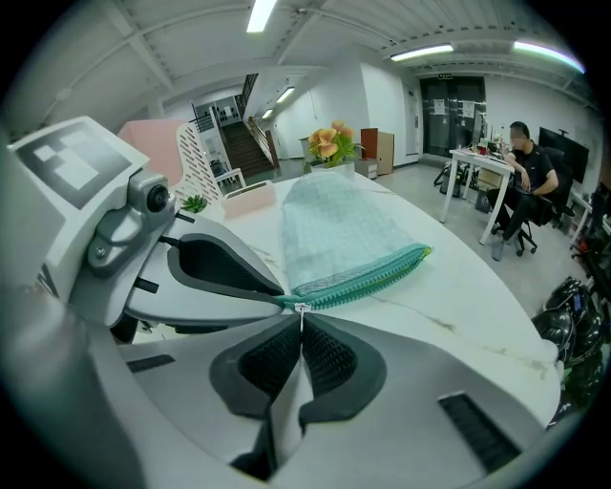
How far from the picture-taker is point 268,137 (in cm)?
384.8

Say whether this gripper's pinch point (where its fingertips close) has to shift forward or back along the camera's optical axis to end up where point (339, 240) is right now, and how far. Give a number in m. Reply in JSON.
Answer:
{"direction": "forward", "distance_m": 0.045}

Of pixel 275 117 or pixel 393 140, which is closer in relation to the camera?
pixel 393 140

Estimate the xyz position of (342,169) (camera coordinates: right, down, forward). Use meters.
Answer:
(0.070, -0.132, 0.243)

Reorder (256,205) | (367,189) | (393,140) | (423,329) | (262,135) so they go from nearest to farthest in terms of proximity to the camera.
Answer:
(423,329)
(367,189)
(256,205)
(393,140)
(262,135)

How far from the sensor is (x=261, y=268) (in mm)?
117

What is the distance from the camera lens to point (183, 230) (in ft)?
0.285

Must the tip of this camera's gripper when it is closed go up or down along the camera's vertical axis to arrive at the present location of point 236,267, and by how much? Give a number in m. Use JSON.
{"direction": "up", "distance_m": 0.032}

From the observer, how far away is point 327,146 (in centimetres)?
22.2

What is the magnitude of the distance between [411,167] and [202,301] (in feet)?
14.452

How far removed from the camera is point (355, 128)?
247.3cm

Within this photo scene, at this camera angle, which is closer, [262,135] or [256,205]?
[256,205]

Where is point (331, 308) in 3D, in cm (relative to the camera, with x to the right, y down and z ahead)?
(2.6, 6.2, 12.4)

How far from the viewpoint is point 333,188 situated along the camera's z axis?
0.186 meters

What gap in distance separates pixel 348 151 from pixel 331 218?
0.154 m

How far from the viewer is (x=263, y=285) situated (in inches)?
4.25

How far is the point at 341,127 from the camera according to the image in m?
0.216

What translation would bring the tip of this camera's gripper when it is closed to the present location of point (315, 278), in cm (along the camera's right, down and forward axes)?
(1.8, -1.9, 2.5)

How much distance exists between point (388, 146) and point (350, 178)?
325.8cm

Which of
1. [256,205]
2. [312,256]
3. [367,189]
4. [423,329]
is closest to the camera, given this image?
[423,329]

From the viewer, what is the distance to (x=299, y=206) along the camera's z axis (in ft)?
0.648

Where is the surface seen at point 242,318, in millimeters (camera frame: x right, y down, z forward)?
(-37, 47, 78)

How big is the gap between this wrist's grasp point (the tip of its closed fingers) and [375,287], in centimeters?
7.0

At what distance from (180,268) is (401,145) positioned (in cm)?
427.2

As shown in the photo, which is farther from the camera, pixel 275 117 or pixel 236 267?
pixel 275 117

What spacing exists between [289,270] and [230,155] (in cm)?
530.2

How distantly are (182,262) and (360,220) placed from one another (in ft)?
0.593
